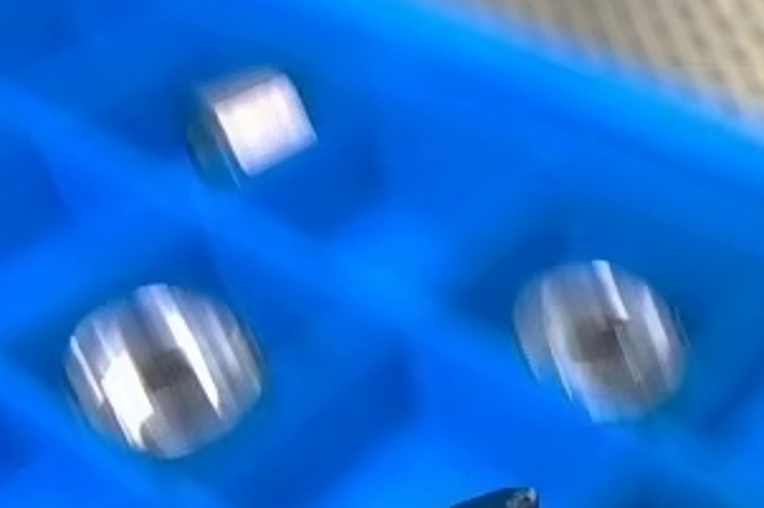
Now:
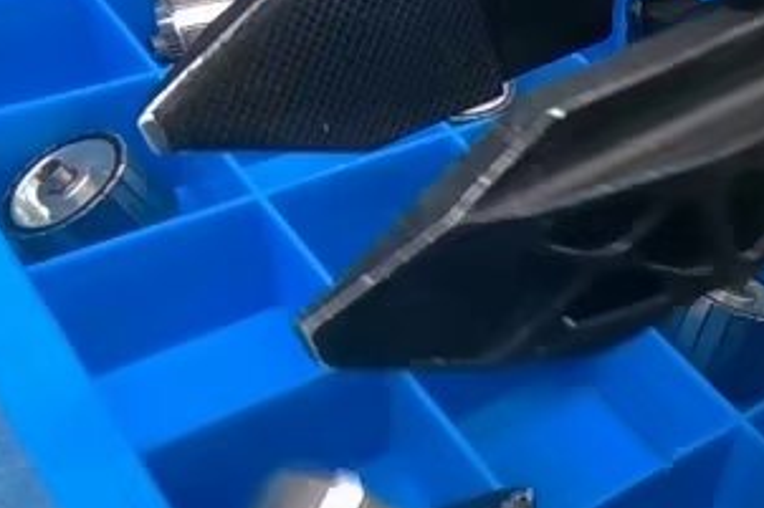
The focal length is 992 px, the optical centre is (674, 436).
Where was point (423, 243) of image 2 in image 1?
moved
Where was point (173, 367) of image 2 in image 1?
out of view
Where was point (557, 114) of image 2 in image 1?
moved
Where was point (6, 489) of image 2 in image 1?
out of view
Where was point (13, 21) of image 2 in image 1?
out of view
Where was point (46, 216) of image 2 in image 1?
out of view
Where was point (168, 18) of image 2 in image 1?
out of view
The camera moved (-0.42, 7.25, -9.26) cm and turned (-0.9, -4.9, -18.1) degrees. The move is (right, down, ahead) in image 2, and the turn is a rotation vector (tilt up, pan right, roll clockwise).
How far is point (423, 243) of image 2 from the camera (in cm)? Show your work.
In image 1: it moved, so can't triangulate
Depth by eye ≈ 9.5 cm
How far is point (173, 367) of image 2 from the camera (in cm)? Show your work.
In image 1: out of view, so can't triangulate
Depth by eye ≈ 22.8 cm
